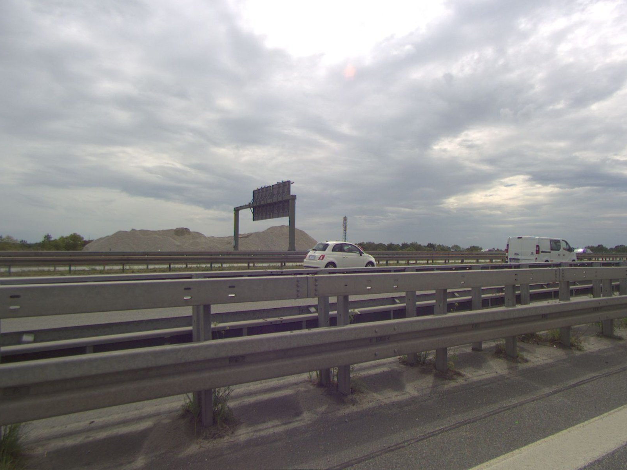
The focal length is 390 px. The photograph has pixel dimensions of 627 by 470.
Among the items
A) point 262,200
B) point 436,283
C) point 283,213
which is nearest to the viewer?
point 436,283

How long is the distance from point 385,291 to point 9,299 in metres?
9.37

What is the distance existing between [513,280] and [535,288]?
240 centimetres

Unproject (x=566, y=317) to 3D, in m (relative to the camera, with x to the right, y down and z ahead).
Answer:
(3.27, 1.03, 5.03)

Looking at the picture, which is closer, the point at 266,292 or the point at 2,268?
the point at 266,292

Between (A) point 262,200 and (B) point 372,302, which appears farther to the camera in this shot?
(A) point 262,200

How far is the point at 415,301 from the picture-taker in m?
5.10

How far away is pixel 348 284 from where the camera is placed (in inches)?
138

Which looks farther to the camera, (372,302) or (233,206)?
(233,206)

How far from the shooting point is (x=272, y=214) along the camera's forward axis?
4902 centimetres

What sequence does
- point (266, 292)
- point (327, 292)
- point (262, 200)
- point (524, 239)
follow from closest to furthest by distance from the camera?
point (266, 292) → point (327, 292) → point (524, 239) → point (262, 200)

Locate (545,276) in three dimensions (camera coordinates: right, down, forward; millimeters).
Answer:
(3124, 540, 5241)

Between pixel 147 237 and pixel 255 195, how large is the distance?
35.0 metres

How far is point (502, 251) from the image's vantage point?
68.5ft

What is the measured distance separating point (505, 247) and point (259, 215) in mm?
35147

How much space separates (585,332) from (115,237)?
79.9 meters

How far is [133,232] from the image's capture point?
3015 inches

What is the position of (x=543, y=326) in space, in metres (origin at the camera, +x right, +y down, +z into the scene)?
(2.82, 1.08, 4.76)

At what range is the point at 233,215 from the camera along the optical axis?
5650 cm

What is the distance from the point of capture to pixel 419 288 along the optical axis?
3994 mm

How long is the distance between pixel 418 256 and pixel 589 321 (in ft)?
68.8

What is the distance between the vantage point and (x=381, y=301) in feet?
16.5

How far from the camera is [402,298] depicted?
471cm
